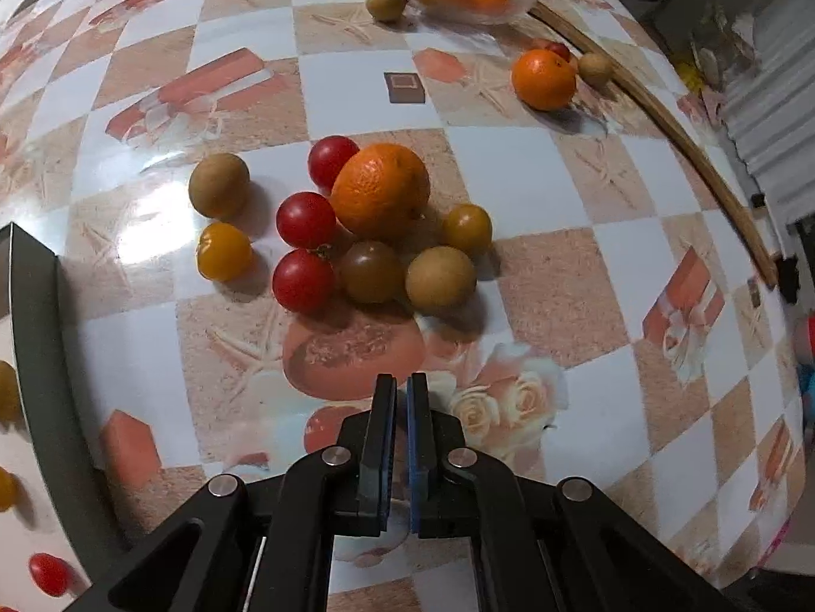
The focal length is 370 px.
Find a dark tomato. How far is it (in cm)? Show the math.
Location: (372, 271)
Endpoints: (337, 273), (404, 273)
Size in pixels = 404 − 337 = 67 px
Real size ≈ 2.4 cm
Distance from the camera = focal length × real size / size in pixels = 370 × 2.4 / 67 = 13.3 cm
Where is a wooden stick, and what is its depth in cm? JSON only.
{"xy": [668, 122], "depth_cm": 20.8}
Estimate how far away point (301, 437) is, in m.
0.121
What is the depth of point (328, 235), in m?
0.130
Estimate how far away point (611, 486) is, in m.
0.136
